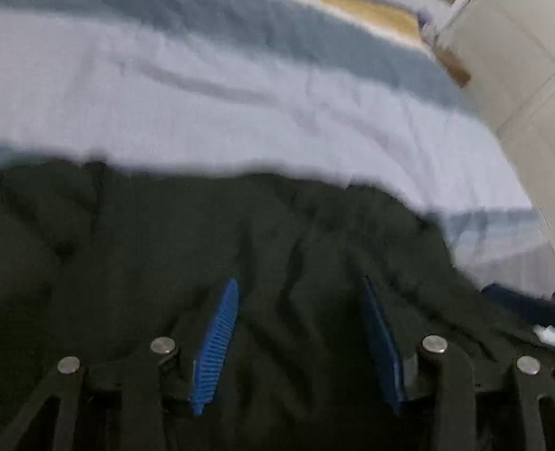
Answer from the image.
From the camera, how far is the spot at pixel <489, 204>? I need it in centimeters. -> 58.7cm
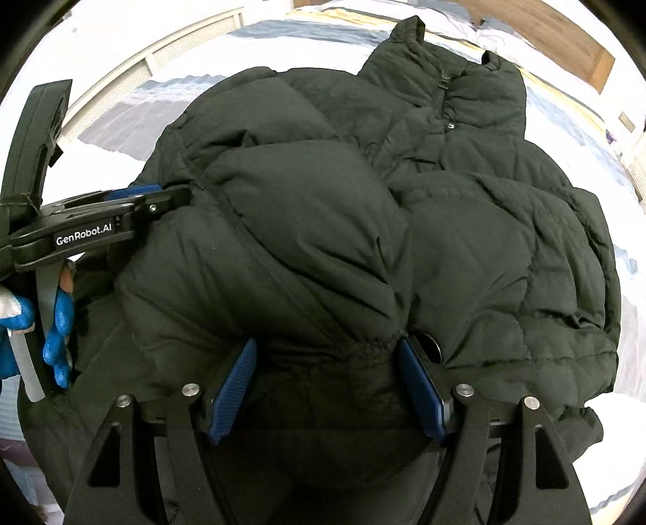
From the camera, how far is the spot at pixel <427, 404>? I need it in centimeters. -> 7.1cm
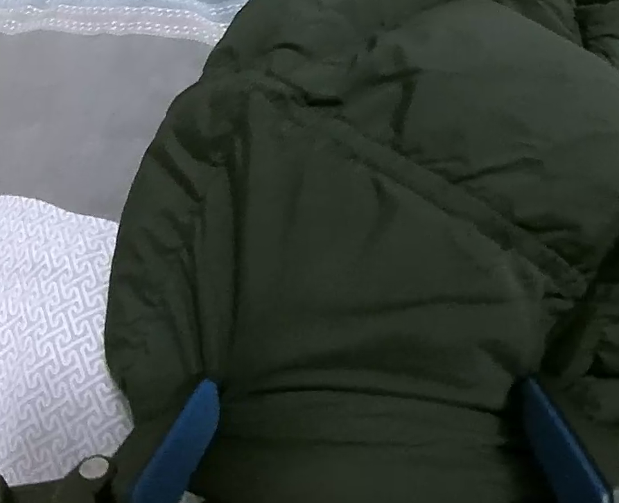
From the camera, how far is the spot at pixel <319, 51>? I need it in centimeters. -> 13.2cm
